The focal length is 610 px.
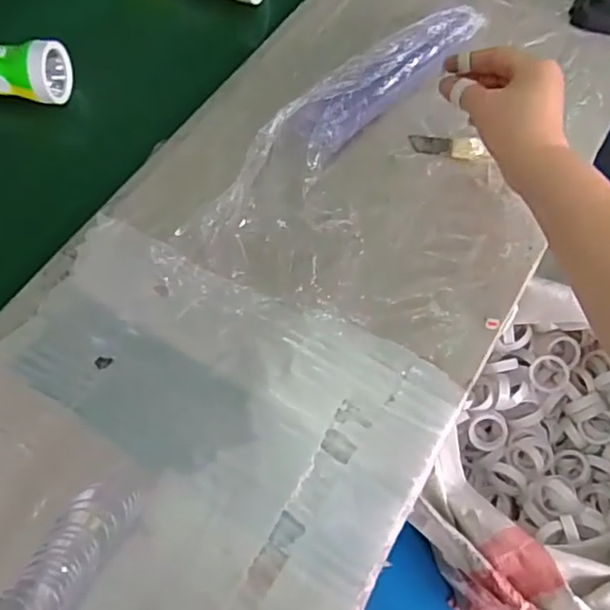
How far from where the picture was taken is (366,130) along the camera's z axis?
54.6cm

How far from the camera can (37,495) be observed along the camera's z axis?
398 millimetres

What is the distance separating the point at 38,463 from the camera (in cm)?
40.9

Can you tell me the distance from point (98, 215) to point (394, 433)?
0.296 meters

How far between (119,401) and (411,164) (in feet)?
1.031

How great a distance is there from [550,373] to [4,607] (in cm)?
73.0

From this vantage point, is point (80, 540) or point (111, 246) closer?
point (80, 540)

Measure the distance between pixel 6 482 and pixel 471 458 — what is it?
0.641 meters

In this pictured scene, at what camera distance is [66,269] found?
48.0 cm

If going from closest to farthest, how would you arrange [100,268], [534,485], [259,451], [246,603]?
1. [246,603]
2. [259,451]
3. [100,268]
4. [534,485]

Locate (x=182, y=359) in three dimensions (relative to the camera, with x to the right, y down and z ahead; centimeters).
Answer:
(-9.1, 4.1, 45.3)

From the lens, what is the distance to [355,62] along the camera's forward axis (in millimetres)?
521

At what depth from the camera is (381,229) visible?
50.6 centimetres

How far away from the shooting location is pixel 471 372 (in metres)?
0.457

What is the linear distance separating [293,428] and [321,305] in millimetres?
100

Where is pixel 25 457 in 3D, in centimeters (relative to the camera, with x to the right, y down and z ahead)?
(-19.0, 10.4, 41.0)

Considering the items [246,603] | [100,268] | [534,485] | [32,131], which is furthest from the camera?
[534,485]

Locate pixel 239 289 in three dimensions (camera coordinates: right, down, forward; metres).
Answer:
(-0.051, -0.011, 0.474)

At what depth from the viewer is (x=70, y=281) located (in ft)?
1.563

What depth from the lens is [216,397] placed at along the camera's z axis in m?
0.439

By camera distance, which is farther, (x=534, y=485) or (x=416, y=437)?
(x=534, y=485)

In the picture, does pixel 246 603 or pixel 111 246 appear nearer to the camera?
pixel 246 603

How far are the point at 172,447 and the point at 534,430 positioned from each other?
0.596 m
